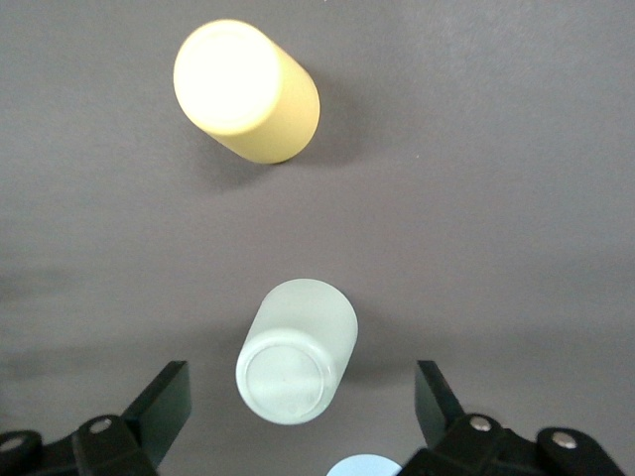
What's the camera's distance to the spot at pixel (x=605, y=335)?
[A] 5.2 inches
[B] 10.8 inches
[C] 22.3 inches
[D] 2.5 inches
[B]
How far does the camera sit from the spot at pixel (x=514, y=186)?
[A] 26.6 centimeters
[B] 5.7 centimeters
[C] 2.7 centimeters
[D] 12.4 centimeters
[A]
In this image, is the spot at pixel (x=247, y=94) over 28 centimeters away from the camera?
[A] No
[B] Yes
[A]
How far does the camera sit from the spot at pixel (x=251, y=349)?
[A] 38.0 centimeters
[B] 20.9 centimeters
[B]
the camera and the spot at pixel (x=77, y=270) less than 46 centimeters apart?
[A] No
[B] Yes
[B]
